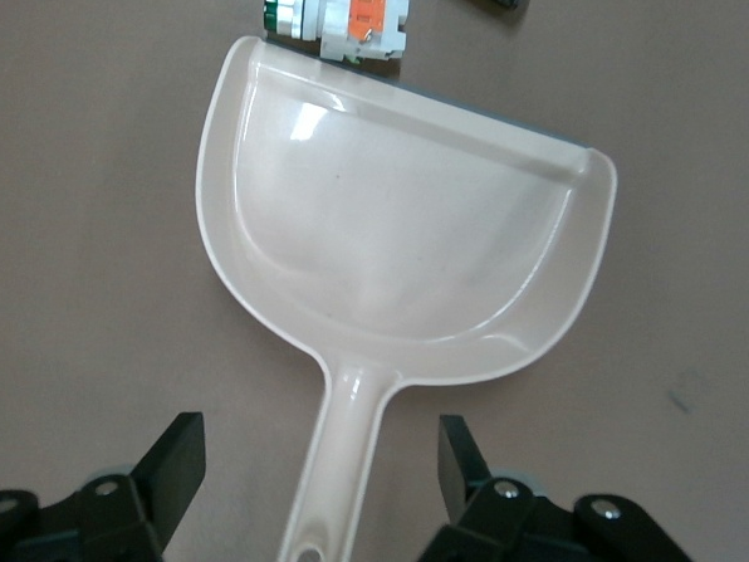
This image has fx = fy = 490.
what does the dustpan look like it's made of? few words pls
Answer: glossy white plastic
Must the jaws be moved left so they line up with the dustpan at (x=397, y=236)? Reply YES or NO.
Answer: NO
The dustpan at (x=397, y=236): how far in front of the fingers, along the direction the hand points? Answer in a sentence.
Answer: The forward distance from the fingertips along the tool axis to the dustpan at (x=397, y=236) is 5.5 in.
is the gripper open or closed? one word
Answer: open
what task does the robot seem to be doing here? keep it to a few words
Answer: picking up or using a dustpan
